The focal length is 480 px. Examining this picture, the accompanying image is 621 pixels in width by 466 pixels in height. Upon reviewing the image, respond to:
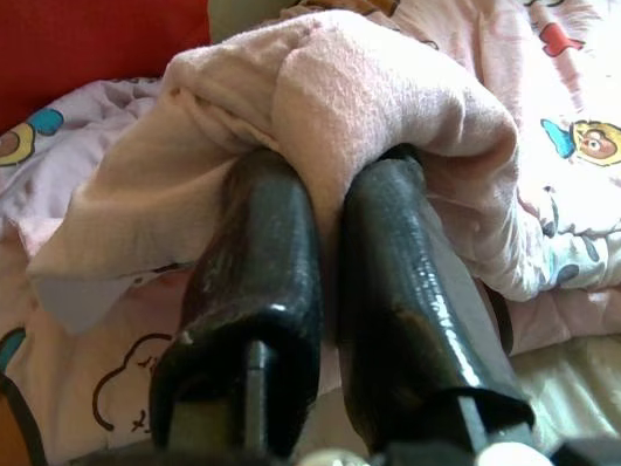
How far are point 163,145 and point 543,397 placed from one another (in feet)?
1.206

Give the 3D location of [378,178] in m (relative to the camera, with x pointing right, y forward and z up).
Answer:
(0.010, 0.069, 0.008)

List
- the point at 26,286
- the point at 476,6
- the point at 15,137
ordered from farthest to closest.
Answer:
the point at 476,6 > the point at 15,137 > the point at 26,286

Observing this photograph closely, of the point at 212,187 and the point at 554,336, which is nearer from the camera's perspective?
the point at 212,187

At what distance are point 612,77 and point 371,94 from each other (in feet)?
2.161

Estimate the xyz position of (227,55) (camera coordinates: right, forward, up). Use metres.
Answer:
(-0.016, 0.090, 0.034)

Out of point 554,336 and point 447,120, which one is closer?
point 447,120

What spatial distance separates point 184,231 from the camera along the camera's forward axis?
0.356ft

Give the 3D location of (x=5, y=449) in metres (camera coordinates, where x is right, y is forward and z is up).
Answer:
(-0.207, 0.309, -0.146)

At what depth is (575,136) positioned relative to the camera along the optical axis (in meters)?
0.521

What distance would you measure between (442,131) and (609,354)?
38.2 cm

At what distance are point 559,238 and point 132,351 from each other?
33.5 cm

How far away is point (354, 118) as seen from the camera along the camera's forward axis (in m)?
0.071

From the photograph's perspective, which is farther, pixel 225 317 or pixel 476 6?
pixel 476 6

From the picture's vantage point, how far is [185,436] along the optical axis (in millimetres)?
69

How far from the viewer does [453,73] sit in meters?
0.092

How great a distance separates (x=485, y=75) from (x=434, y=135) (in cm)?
56.9

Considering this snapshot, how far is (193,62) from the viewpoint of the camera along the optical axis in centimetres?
9.5

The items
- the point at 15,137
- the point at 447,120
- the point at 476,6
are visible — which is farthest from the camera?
the point at 476,6

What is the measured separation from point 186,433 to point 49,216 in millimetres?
392

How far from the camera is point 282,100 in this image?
7.7 cm

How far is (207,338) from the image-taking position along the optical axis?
2.80 inches

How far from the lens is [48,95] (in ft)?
1.701
